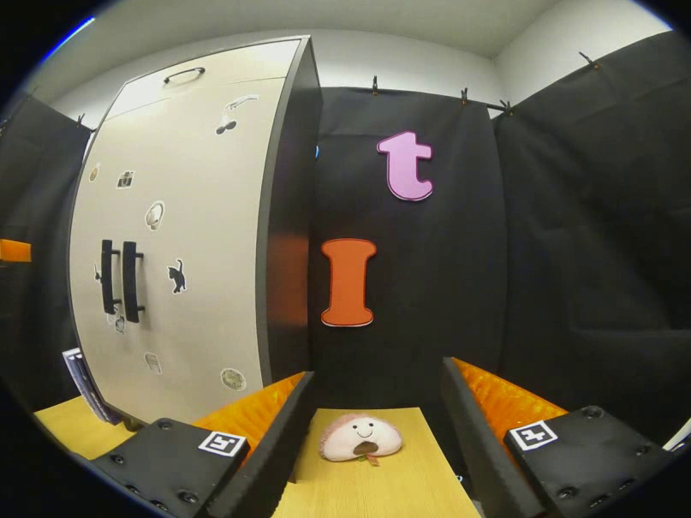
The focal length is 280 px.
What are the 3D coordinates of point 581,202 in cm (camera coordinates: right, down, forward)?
(71.4, -19.4, 58.2)

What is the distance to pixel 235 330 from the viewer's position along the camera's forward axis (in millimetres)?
399

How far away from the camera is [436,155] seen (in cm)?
91.3

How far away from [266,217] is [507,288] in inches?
35.10

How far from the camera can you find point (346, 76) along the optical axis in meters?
1.223

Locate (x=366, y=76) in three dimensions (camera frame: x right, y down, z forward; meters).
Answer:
(0.087, -1.174, 1.222)

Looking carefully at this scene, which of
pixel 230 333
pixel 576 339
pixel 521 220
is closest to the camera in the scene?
pixel 230 333

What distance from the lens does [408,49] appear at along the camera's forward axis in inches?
50.52

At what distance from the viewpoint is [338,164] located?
90.2 centimetres

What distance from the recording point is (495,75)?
1293 mm

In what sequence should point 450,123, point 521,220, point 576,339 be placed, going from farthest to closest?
point 450,123
point 521,220
point 576,339

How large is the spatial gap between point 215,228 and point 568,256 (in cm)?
93.7

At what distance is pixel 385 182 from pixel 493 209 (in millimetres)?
421

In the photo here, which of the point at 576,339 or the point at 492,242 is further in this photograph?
the point at 492,242

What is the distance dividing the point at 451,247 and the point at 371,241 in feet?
0.927

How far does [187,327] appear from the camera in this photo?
402 mm

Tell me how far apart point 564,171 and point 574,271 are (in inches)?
14.70

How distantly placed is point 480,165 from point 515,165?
14.3 centimetres

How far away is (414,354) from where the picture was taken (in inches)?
34.52

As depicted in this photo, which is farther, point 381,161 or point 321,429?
point 381,161

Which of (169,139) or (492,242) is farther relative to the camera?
(492,242)

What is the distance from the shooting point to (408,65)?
1271 mm

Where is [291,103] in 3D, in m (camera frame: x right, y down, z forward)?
(-0.109, -0.327, 0.426)
